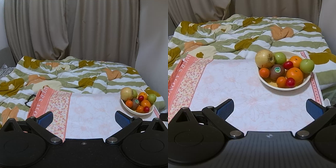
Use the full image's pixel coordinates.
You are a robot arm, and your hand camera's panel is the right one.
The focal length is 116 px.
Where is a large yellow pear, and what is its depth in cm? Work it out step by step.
Location: (265, 59)
Edges: (254, 58), (275, 58)
Size in pixels = 275 − 254 = 21 px
Physical size ≈ 7.0 cm
Depth = focal length × physical size / size in pixels = 116 × 7.0 / 21 = 38.7 cm
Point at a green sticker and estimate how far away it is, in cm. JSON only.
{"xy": [277, 69], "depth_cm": 39.0}
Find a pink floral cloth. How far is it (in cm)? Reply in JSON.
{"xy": [239, 89], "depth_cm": 39.5}
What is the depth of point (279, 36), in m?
0.94
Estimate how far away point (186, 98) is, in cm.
36.1
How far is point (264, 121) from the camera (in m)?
0.31
